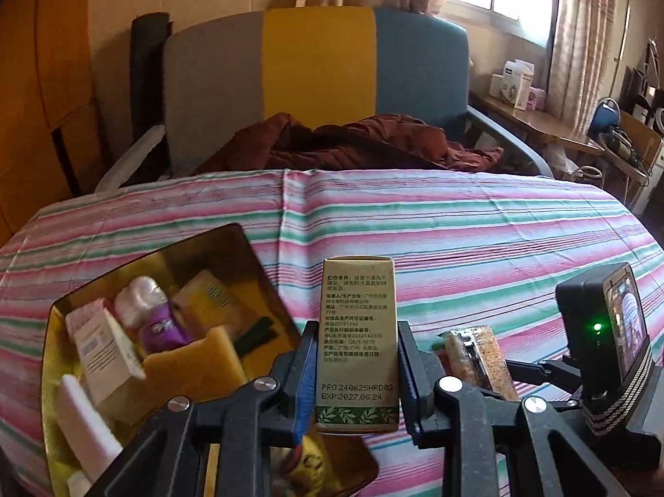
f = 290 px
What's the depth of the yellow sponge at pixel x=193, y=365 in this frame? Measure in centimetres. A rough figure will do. Around 17 centimetres
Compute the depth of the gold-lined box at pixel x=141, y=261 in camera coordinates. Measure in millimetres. Around 254 millimetres
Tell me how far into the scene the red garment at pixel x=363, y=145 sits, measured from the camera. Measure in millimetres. Around 582 millimetres
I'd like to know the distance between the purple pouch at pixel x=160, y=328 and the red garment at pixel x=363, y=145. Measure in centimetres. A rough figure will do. Around 51 centimetres
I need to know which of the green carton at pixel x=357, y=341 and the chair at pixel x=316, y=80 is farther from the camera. The chair
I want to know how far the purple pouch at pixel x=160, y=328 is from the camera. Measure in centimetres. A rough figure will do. Around 22 centimetres
